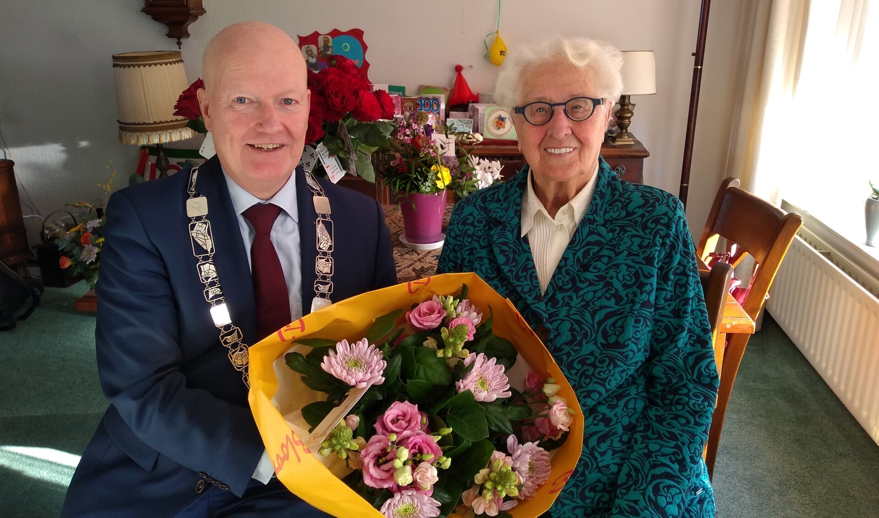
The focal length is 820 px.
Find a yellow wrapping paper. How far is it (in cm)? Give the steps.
Location: (353, 329)
Opposite edges: (250, 405), (559, 368)
Span in the image = sqrt((559 - 250)^2 + (405 - 368)^2) = 311 px
Physical span ≈ 38.6 cm
Distance from the camera = focal length * physical span / span in the image = 820 * 38.6 / 311 = 101.8 cm
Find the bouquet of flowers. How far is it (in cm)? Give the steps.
Location: (419, 403)
Opposite edges: (250, 379), (580, 427)
Span in the image = sqrt((580 - 250)^2 + (427 - 379)^2) = 333 px
Physical span ≈ 41.0 cm
Distance from the camera = focal length * physical span / span in the image = 820 * 41.0 / 333 = 101.0 cm
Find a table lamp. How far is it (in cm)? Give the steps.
Location: (150, 100)
Opposite edges: (144, 52), (161, 176)
Span in the image = sqrt((161 - 144)^2 + (176 - 52)^2) = 125 px
Physical span ≈ 39.0 cm
Distance from the camera = focal length * physical span / span in the image = 820 * 39.0 / 125 = 255.8 cm
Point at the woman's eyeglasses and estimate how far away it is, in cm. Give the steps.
Location: (548, 110)
Opposite edges: (516, 112), (603, 102)
Span in the image = sqrt((603 - 516)^2 + (112 - 102)^2) = 88 px
Physical span ≈ 13.3 cm
Distance from the camera = focal length * physical span / span in the image = 820 * 13.3 / 88 = 123.9 cm
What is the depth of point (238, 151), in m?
1.182
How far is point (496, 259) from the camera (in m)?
1.263
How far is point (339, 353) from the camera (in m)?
0.994
